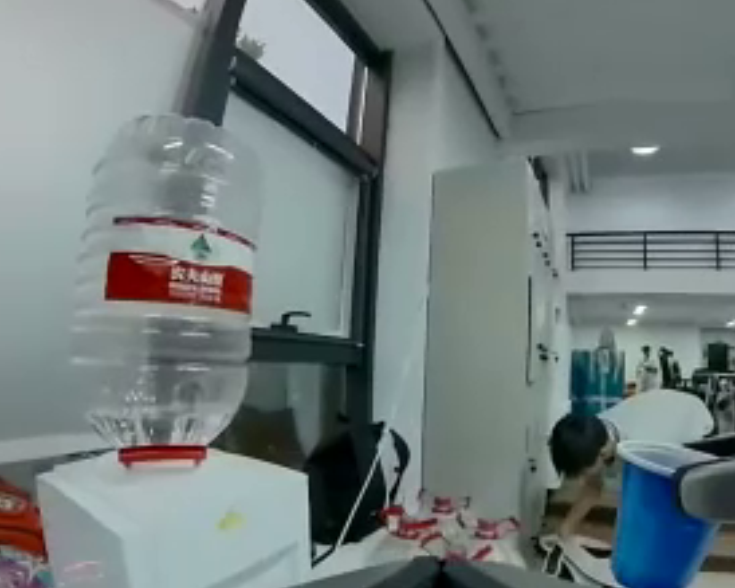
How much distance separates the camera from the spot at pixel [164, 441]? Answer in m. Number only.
0.44
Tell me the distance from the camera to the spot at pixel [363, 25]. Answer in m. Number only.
1.78
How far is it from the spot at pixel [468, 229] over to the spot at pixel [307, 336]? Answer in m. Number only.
0.73
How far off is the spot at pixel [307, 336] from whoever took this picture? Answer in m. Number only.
1.41
